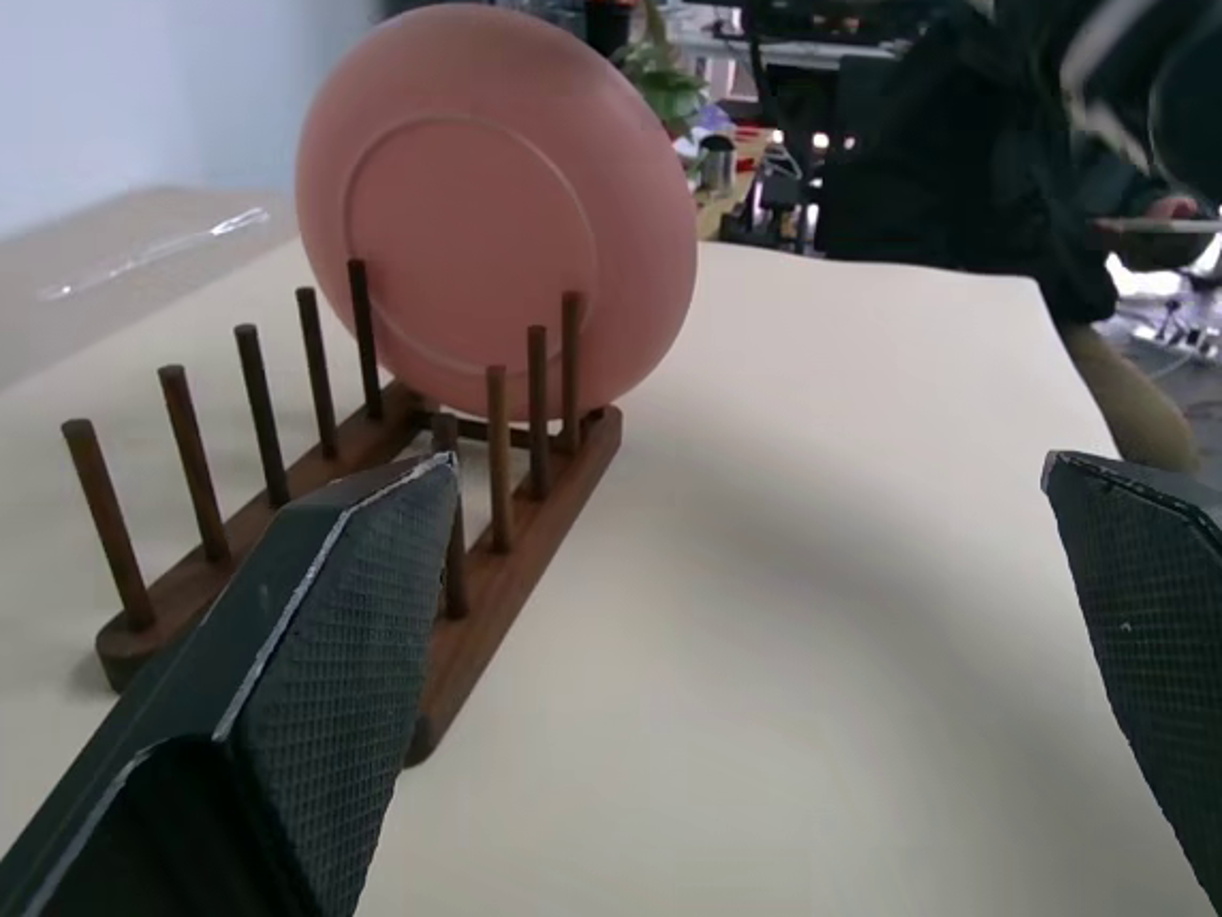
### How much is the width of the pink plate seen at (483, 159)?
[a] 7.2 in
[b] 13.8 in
a

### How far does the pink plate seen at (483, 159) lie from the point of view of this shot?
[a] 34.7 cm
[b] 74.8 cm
a

